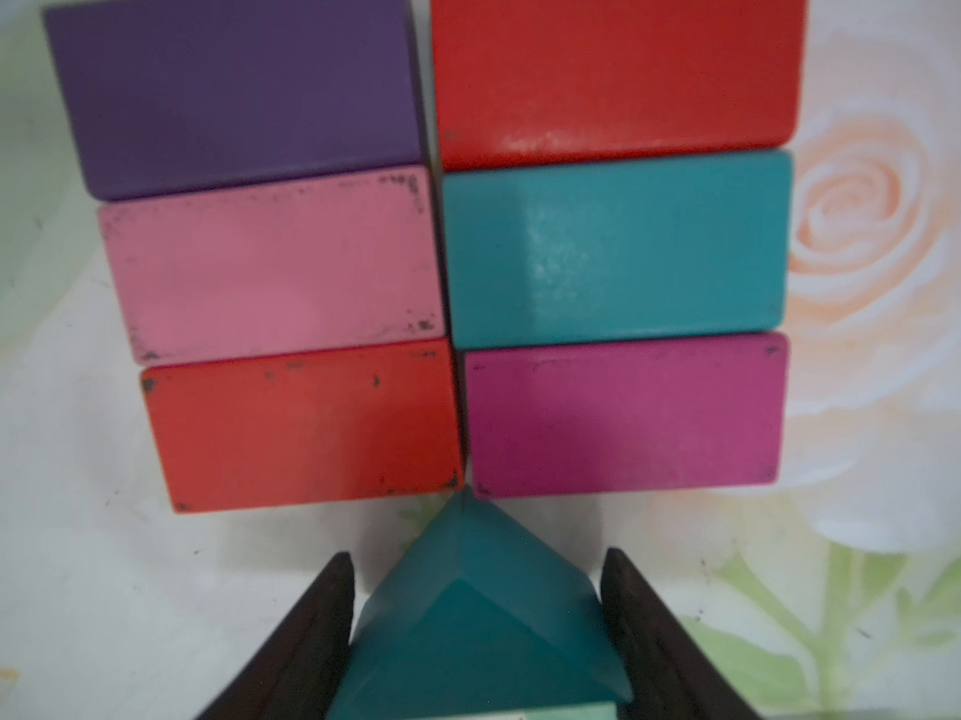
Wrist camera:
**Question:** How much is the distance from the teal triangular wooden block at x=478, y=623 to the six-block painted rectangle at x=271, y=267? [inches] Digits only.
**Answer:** 2.8

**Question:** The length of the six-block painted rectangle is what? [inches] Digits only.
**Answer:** 2.4

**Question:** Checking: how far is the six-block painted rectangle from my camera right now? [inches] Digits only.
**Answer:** 3.0

